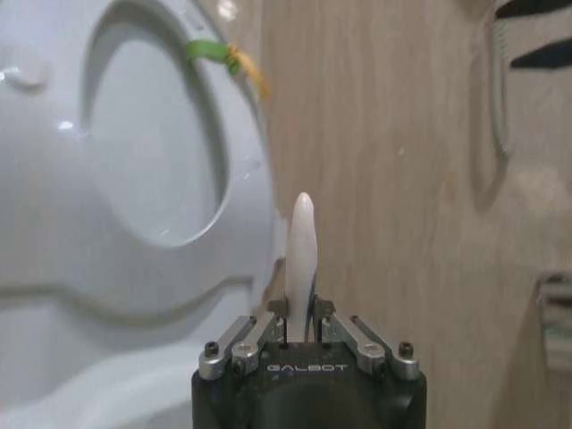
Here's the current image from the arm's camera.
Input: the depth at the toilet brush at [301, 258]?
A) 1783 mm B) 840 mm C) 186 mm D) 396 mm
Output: C) 186 mm
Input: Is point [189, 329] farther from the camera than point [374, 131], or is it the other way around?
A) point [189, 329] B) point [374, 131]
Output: B) point [374, 131]
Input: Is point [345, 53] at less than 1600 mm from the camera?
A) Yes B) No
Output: A) Yes
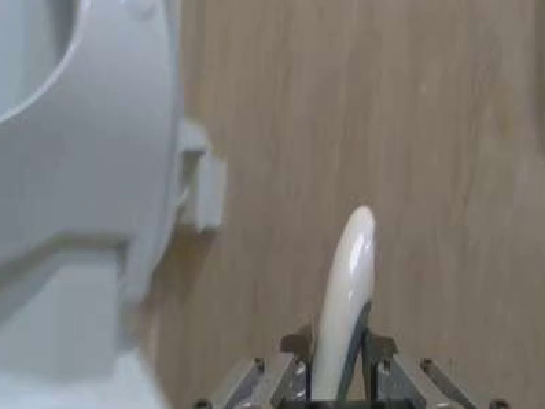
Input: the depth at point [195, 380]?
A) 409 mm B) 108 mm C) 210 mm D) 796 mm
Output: D) 796 mm
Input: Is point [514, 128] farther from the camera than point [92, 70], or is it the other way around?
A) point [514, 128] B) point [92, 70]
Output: A) point [514, 128]
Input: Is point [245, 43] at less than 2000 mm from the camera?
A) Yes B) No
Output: A) Yes
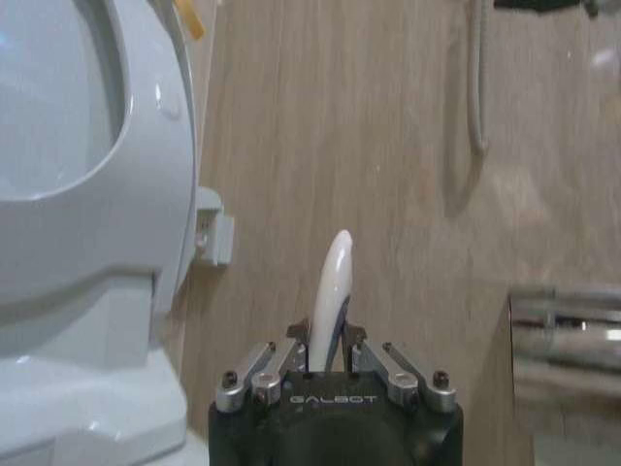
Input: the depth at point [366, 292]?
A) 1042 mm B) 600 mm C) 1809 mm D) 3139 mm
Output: B) 600 mm
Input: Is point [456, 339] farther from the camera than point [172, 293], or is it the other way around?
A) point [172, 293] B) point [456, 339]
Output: B) point [456, 339]
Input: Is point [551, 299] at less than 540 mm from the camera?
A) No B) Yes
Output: B) Yes
